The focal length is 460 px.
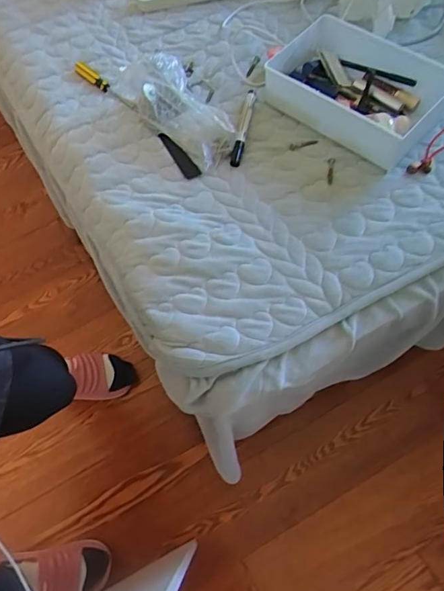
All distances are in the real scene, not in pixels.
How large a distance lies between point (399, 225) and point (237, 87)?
1.077 ft

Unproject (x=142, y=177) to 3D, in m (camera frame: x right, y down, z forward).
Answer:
(-0.112, -0.164, 0.638)

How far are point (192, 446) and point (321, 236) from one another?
0.537m

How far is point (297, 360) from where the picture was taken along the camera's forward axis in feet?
1.759

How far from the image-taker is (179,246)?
0.583 meters

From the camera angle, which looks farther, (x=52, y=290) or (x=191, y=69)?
(x=52, y=290)

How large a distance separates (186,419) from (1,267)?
1.923 ft

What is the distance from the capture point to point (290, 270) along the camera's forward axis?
573mm

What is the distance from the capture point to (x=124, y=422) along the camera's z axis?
3.102 ft

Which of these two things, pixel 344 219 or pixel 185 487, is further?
pixel 185 487

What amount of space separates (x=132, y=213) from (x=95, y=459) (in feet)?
1.855

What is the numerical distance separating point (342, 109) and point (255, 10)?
12.77 inches

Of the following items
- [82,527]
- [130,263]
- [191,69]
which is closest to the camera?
[130,263]

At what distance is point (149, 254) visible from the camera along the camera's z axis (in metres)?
0.581

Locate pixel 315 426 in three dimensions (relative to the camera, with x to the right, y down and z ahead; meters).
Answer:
(0.192, 0.274, 0.959)

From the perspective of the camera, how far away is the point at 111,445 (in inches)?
36.53

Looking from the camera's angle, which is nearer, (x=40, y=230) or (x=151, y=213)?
(x=151, y=213)

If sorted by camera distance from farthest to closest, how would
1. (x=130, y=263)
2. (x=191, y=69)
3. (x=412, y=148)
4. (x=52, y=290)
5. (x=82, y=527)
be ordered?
(x=52, y=290) → (x=82, y=527) → (x=191, y=69) → (x=412, y=148) → (x=130, y=263)

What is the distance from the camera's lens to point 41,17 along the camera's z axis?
781 millimetres

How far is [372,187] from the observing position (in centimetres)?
63.4

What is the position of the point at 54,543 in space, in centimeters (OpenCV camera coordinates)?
(-32.7, 48.4, 84.7)

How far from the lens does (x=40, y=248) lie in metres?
1.101

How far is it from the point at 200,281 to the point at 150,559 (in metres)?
0.607
